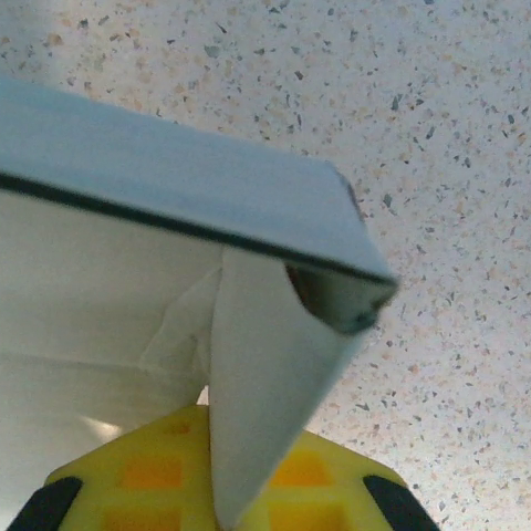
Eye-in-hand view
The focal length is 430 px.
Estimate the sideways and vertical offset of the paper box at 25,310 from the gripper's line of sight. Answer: Left: 5.0 centimeters and up: 1.4 centimeters.
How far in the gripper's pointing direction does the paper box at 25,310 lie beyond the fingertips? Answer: 2.7 centimeters.
